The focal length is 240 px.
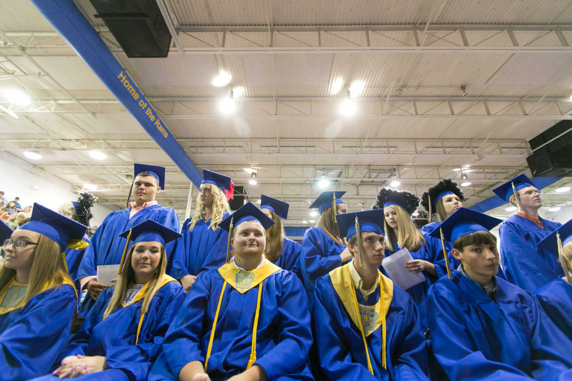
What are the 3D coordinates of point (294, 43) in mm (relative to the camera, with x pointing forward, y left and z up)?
(5566, -197, 3388)

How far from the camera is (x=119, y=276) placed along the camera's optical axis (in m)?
1.83

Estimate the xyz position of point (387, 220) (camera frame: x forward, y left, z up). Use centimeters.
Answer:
(262, -109, -32)

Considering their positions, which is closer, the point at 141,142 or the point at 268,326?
the point at 268,326

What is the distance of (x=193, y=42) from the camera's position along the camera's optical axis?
5.58 metres

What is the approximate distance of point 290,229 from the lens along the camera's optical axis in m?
17.3

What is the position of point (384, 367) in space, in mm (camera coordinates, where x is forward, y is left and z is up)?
(1488, -606, -1086)

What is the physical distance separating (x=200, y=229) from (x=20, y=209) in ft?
28.8

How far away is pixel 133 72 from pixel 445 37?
7.66m

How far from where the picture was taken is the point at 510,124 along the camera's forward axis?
8.26 meters

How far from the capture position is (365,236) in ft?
5.84

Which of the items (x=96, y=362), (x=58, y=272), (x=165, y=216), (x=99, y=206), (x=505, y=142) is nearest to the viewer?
(x=96, y=362)

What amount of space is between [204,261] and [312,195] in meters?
11.4

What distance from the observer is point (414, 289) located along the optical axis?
2.13 m

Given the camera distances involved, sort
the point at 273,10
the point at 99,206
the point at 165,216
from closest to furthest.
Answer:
the point at 165,216
the point at 273,10
the point at 99,206

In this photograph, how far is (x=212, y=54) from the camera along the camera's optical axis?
5.63 m

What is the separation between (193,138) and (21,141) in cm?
676

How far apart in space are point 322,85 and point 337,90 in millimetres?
499

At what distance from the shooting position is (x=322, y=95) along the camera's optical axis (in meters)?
7.22

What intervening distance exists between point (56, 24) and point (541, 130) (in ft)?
43.8

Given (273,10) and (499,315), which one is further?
(273,10)

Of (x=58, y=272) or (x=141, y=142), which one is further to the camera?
(x=141, y=142)

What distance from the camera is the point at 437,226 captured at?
1.97 metres
